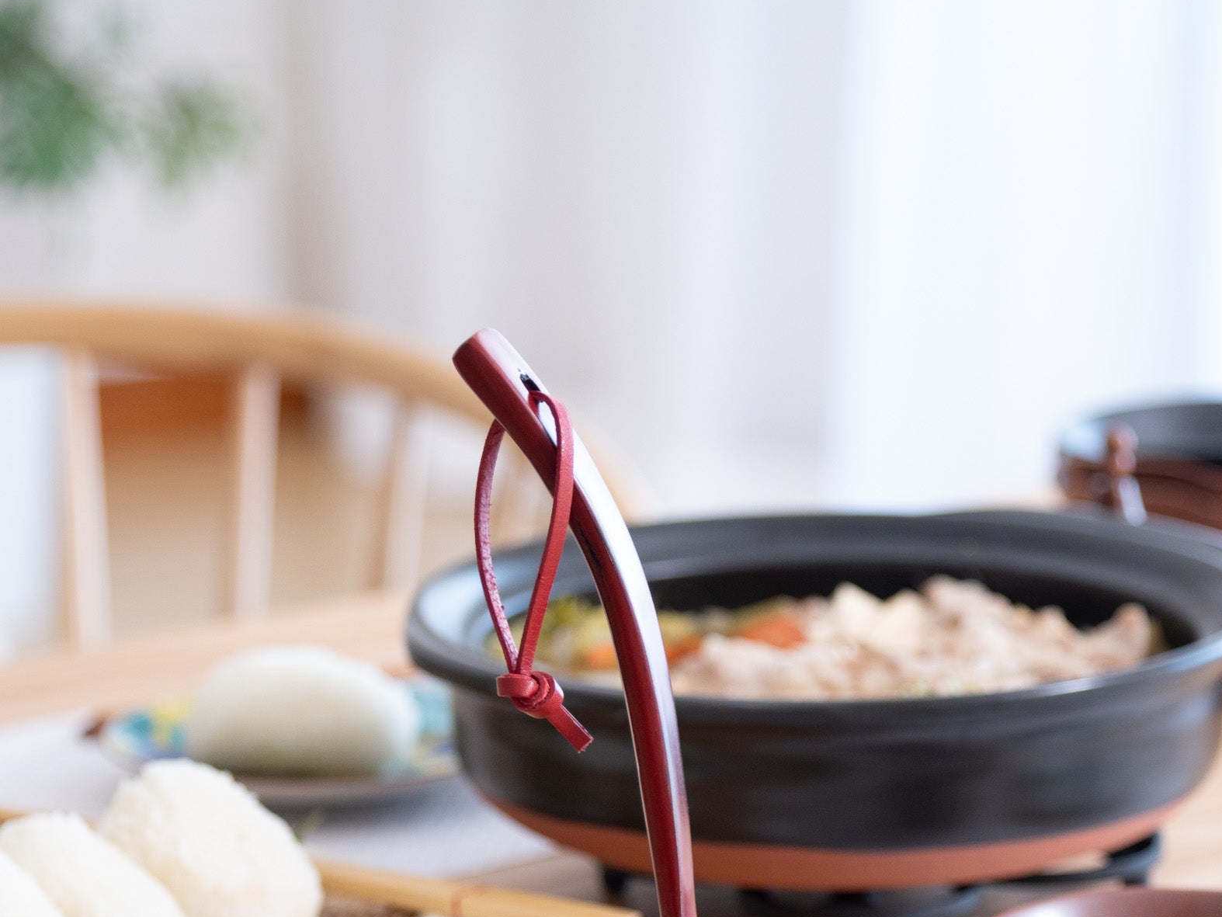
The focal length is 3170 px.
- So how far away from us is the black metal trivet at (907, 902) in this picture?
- Approximately 1012 millimeters.
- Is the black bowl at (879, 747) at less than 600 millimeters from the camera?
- Nope.
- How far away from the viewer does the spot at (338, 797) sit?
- Approximately 1133 millimeters.
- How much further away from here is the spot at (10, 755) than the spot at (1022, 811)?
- Approximately 253 millimeters.
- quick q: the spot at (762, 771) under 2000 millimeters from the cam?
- Yep.
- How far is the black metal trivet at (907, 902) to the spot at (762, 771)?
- Approximately 80 millimeters.
